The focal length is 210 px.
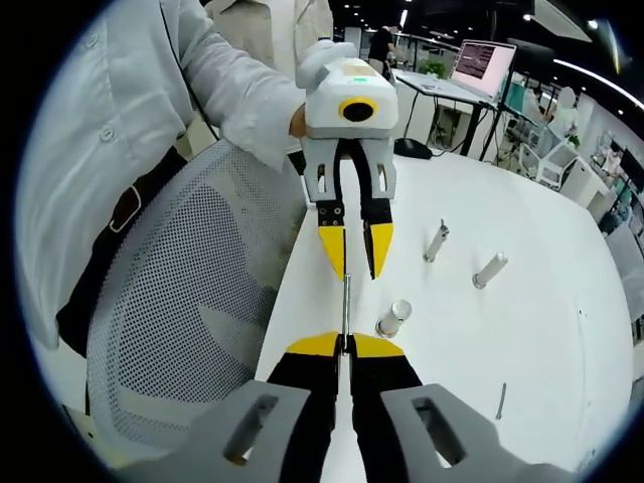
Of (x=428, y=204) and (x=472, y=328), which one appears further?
(x=428, y=204)

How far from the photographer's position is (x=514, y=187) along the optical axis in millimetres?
433

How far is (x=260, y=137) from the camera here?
238mm

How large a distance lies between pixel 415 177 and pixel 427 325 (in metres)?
0.309

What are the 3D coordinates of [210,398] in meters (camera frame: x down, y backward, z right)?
(0.173, -0.159, -0.138)

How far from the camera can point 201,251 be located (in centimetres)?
20.0

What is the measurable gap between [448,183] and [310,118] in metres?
0.378

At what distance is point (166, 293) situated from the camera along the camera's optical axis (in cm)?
15.8

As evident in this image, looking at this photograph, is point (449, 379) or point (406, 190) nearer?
point (449, 379)

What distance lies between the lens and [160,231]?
161 mm

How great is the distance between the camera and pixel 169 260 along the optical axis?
0.167 m

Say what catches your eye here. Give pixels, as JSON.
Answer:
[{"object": "mesh chair", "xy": [191, 302]}]

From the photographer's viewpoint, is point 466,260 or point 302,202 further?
point 302,202

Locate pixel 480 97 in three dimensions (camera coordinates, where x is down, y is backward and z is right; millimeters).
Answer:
(-472, -441, 469)

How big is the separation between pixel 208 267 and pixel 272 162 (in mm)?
163

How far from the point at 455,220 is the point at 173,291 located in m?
0.425

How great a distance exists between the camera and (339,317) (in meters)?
0.237

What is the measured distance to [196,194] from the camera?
19.9cm
